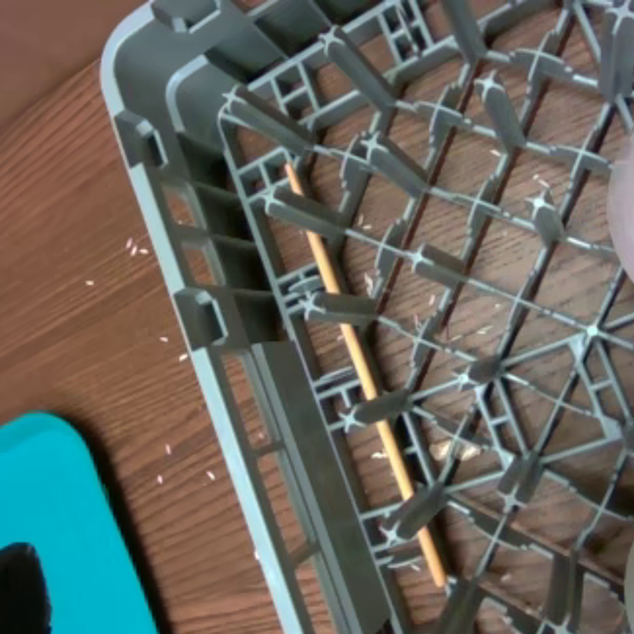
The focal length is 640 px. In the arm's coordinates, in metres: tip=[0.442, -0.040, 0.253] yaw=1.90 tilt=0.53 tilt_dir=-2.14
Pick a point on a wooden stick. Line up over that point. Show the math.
Wooden stick: pixel (432, 549)
Spot straight below the gripper: (513, 410)
Error right in the picture ≈ -0.038 m
Error up in the picture ≈ -0.072 m
Picture right, in the arm's axes = (cos(yaw), sin(yaw)) = (cos(1.90), sin(1.90)) = (-0.323, 0.946)
Picture up, in the arm's axes = (-sin(yaw), cos(yaw)) = (-0.946, -0.323)
Move = error right × picture right + error up × picture up = -0.038 × (-0.323, 0.946) + (-0.072) × (-0.946, -0.323) = (0.080, -0.013) m
Target = tip + move = (0.442, -0.040) + (0.080, -0.013) = (0.522, -0.053) m
Length of the move = √(0.080² + (-0.013)²) = 0.081 m
Lined up to begin with (within 0.02 m)? 0.081 ≥ 0.02, so no
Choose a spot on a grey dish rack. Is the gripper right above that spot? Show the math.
Grey dish rack: pixel (219, 69)
Spot straight below the gripper: (513, 410)
Error right in the picture ≈ -0.156 m
Error up in the picture ≈ 0.183 m
Picture right, in the arm's axes = (cos(yaw), sin(yaw)) = (cos(1.90), sin(1.90)) = (-0.323, 0.946)
Picture up, in the arm's axes = (-sin(yaw), cos(yaw)) = (-0.946, -0.323)
Move = error right × picture right + error up × picture up = -0.156 × (-0.323, 0.946) + 0.183 × (-0.946, -0.323) = (-0.123, -0.207) m
Target = tip + move = (0.442, -0.040) + (-0.123, -0.207) = (0.319, -0.247) m
Length of the move = √((-0.123)² + (-0.207)²) = 0.241 m
Lined up (within 0.02 m)? 0.241 ≥ 0.02, so no
